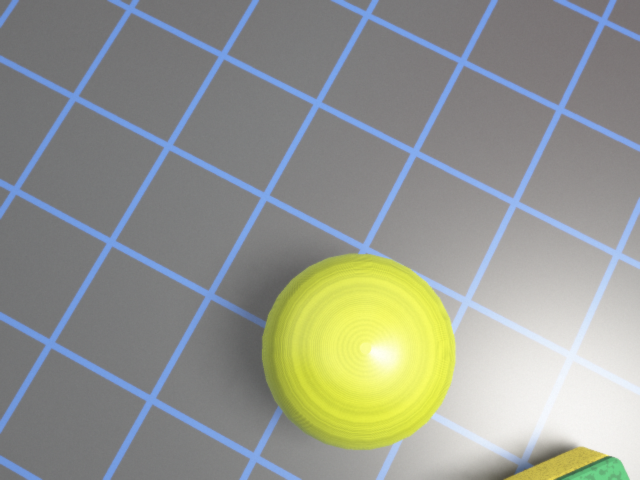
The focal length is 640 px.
Estimate the real-world distance between point (362, 307) and the ball at (358, 351). Use millimeters. Digits only.
Answer: 15
Which is farther out, point (434, 323) or point (64, 17)?
Answer: point (64, 17)
Straight-line distance, point (112, 331) to point (434, 323)? Use millimeters. Digits only.
Answer: 141
point (407, 411) vs point (169, 345), which is further away
Answer: point (169, 345)
Which one's further back, point (405, 431) or point (112, 331)?
Answer: point (112, 331)
What's the camera depth reading for the ball at (358, 351)? Use millimeters. Digits only.
Answer: 204
Could you tell me how far apart point (405, 431) and point (407, 411) really are? Use millimeters. Digits only.
Answer: 12
